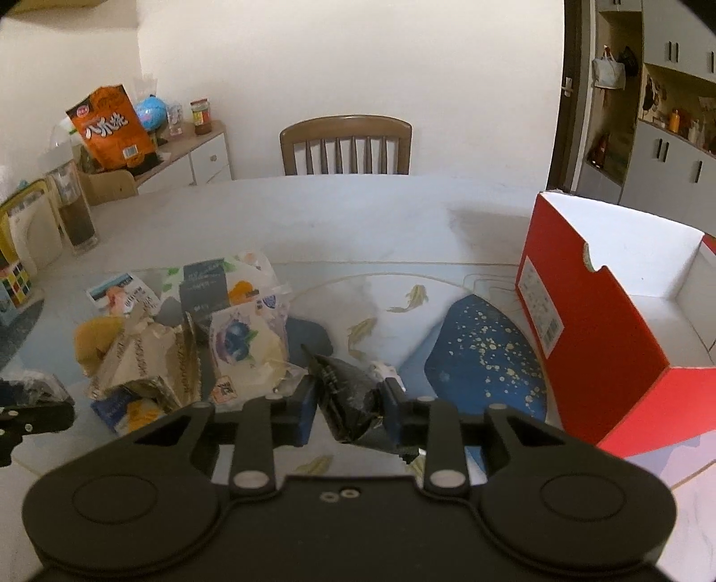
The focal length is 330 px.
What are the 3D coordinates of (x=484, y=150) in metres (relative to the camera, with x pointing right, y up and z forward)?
(0.516, 0.600, 1.112)

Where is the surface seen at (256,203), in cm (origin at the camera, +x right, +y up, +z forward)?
(-15.5, 16.7, 51.2)

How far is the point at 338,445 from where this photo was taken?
0.21m

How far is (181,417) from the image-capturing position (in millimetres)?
80

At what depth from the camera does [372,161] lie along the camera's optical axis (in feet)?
3.81

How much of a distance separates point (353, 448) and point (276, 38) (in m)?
1.25

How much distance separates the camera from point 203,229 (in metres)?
0.46

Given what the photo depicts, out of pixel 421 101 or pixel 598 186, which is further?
pixel 598 186

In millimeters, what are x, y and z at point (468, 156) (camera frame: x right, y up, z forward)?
(451, 578, 1133)

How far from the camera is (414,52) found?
0.89 metres

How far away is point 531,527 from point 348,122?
118.3cm

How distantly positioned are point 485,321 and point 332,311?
0.470 ft

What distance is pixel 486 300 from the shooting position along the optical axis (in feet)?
1.03

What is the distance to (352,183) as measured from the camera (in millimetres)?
559

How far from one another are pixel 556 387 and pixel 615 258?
188mm

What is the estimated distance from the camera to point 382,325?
0.961 ft

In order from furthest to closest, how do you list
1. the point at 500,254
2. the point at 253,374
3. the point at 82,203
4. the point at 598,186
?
the point at 598,186
the point at 82,203
the point at 500,254
the point at 253,374

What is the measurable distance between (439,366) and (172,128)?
1331 mm

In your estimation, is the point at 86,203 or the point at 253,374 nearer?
the point at 253,374

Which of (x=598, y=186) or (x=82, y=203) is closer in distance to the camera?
(x=82, y=203)

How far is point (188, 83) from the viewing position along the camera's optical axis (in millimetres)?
958

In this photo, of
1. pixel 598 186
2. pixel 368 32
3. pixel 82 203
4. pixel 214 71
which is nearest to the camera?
pixel 82 203

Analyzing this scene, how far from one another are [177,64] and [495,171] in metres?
1.33
